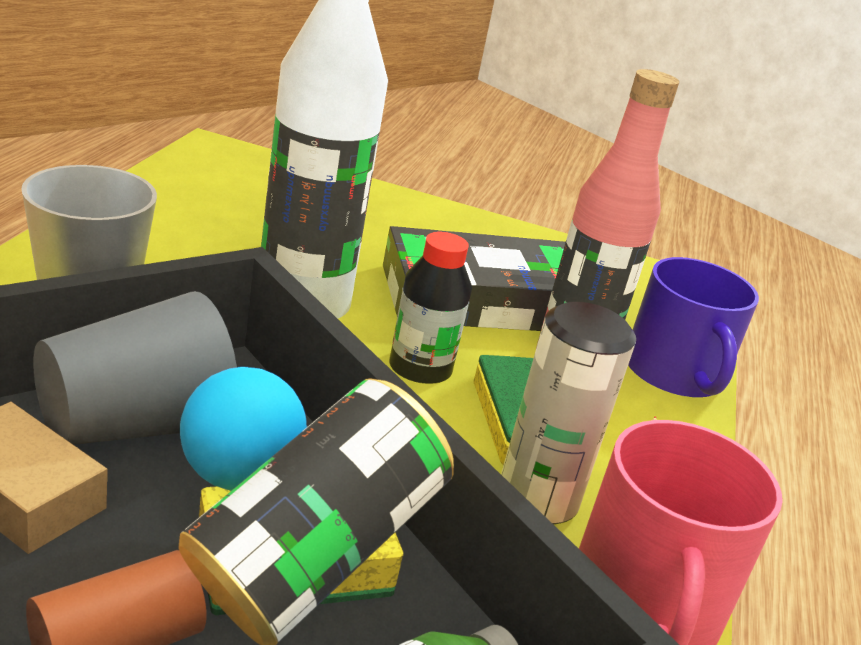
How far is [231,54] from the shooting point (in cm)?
325.8

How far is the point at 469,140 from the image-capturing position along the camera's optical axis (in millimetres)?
3546

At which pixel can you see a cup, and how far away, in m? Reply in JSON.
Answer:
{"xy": [130, 370], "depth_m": 0.559}

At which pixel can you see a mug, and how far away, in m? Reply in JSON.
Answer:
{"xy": [675, 542], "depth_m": 0.498}

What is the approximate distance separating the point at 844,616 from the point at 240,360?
4.817 feet

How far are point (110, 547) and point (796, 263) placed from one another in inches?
115.00

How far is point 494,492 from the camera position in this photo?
20.40 inches

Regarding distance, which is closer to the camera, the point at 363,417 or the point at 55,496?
the point at 363,417

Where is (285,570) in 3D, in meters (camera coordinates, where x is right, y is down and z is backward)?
(-0.062, 0.107, -0.432)

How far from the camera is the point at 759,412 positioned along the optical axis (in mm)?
2323

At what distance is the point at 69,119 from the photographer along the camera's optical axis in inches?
116.63

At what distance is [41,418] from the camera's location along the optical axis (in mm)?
613

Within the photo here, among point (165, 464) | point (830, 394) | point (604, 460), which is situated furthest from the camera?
point (830, 394)

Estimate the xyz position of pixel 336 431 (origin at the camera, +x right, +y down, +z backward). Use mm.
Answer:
(-43, 51, -464)

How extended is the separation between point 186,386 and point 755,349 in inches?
88.05

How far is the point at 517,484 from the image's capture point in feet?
2.00

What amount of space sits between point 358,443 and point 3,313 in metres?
0.27

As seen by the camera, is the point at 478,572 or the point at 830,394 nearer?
the point at 478,572

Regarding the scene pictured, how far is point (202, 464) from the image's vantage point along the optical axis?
0.52 metres
